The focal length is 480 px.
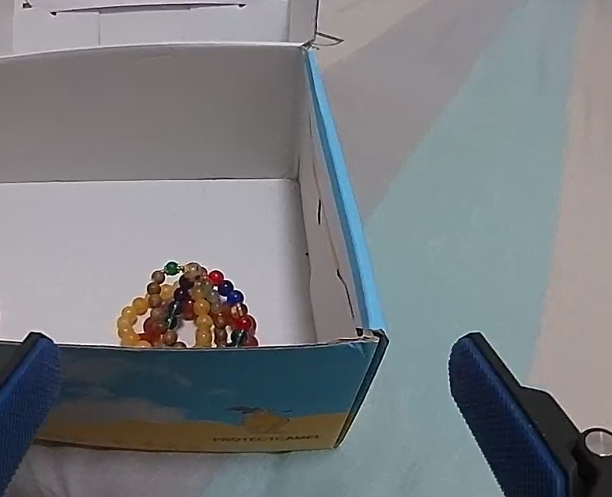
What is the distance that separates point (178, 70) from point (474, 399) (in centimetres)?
30.0

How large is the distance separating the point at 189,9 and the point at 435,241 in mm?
384

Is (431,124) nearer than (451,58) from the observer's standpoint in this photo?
Yes

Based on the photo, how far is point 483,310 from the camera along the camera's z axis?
31.7 cm

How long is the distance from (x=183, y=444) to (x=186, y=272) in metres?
0.100

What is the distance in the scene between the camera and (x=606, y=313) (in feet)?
1.040

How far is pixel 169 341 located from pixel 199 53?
19.5 centimetres

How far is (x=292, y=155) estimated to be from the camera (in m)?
0.378

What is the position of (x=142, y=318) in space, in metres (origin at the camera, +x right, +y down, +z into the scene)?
(-0.103, 0.046, 0.293)

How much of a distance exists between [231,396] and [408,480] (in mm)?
123

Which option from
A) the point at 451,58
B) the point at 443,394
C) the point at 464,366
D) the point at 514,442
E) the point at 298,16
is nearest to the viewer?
the point at 514,442

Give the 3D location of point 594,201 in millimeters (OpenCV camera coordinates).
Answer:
(287, -40, 415)

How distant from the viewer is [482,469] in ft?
0.797

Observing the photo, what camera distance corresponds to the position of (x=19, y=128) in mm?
330

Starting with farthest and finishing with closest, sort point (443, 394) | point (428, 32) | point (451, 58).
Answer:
point (428, 32) → point (451, 58) → point (443, 394)

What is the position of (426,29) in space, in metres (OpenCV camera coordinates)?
(0.195, -0.337, 0.684)

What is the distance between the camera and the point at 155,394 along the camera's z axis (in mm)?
181

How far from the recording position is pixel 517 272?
1.119 feet

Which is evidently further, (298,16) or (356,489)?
(298,16)

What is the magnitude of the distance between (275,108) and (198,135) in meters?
0.064

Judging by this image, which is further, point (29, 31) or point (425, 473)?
point (29, 31)

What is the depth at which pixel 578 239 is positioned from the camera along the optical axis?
37.1 cm

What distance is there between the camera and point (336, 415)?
8.39 inches
